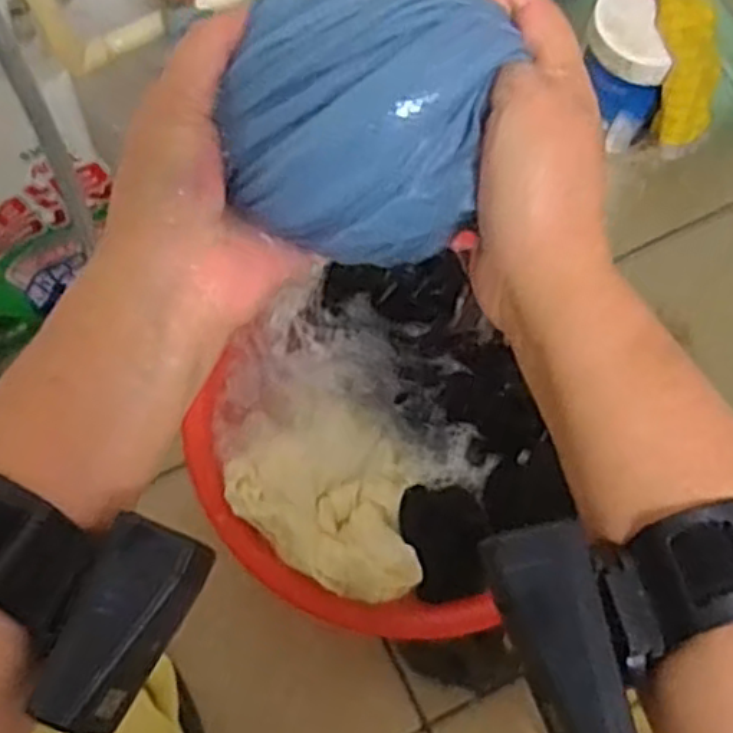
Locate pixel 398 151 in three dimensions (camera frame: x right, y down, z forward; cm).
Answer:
(1.2, -8.1, 32.6)

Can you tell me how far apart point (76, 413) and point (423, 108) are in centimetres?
16.9

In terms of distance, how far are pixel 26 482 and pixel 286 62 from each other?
0.178 metres

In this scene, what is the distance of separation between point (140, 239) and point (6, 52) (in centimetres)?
24.6

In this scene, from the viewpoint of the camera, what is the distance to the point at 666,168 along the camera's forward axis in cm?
93.8

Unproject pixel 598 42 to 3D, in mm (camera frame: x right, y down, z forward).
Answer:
(213, -298, 802)

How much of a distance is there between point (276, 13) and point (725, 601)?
253mm

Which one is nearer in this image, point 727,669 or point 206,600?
point 727,669

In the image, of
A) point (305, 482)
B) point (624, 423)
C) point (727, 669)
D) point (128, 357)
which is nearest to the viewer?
point (727, 669)

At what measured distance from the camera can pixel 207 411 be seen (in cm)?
74.6

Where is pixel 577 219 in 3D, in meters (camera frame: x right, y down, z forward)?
(0.074, -0.052, 0.308)

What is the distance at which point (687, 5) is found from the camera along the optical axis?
790 millimetres

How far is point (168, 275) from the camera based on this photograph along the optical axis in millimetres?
332

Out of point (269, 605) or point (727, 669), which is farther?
point (269, 605)

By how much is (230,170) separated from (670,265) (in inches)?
26.07

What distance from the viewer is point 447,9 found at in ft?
1.060

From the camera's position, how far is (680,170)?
0.942 m

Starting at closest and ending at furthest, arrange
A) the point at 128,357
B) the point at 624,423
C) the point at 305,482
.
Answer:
the point at 624,423 → the point at 128,357 → the point at 305,482

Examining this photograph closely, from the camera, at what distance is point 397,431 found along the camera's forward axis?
0.768 m

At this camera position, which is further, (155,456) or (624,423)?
(155,456)

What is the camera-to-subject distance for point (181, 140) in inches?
12.86

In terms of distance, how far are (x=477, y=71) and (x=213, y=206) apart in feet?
0.367

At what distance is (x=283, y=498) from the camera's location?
2.386ft
